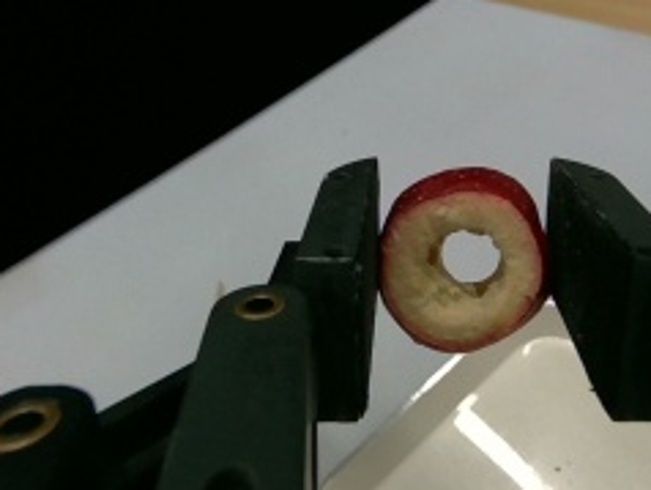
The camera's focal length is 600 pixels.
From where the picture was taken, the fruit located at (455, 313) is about 8.4cm away.
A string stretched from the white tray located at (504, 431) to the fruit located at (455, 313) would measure 18.3cm.
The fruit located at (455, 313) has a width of 2.4cm.
